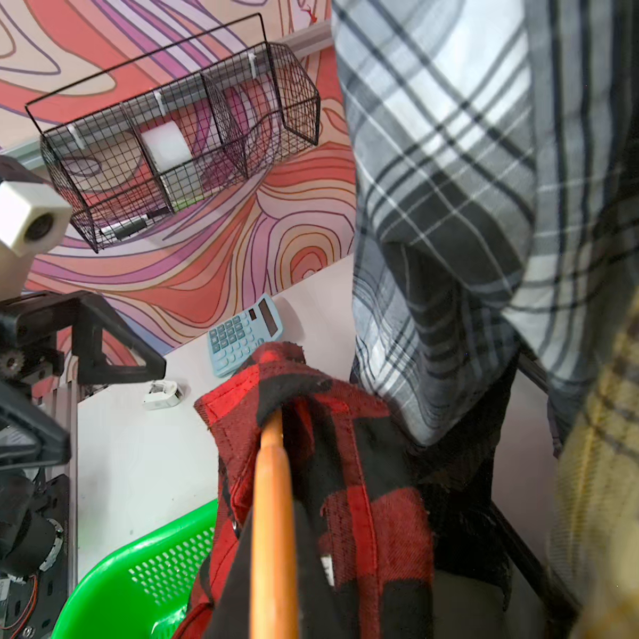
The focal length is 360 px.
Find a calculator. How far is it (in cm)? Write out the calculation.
Position in the image: (253, 327)
Edge pixels: (210, 358), (278, 313)
Size in the image = √((278 - 210)² + (358 - 313)²) = 82 px
Physical size ≈ 14.4 cm
Depth = focal length · physical size / size in the image = 360 · 14.4 / 82 = 63.2 cm
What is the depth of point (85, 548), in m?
0.474
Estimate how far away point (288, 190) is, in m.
0.722
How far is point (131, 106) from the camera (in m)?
0.520
